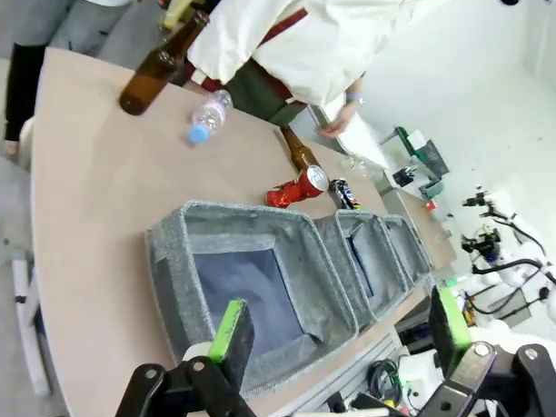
Weighing the black can seen at (344, 193) against the red can seen at (299, 186) for camera distance, the nearer is the red can.
Along the camera's viewing axis, pixel (279, 118) is 919 millimeters out.
Of pixel (221, 149) and pixel (311, 84), the more remote from the camera is pixel (311, 84).
